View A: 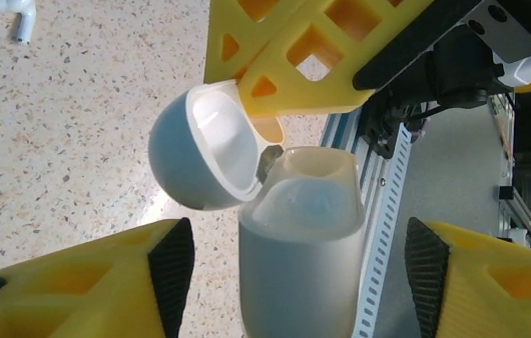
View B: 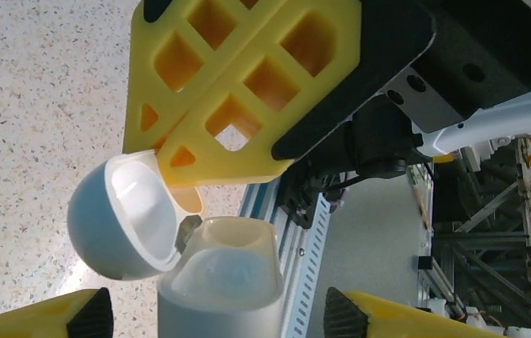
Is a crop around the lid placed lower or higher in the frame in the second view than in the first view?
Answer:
lower
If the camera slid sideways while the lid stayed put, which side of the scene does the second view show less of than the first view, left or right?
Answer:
left
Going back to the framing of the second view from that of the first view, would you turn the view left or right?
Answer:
right
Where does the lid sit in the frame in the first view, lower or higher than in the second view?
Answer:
higher
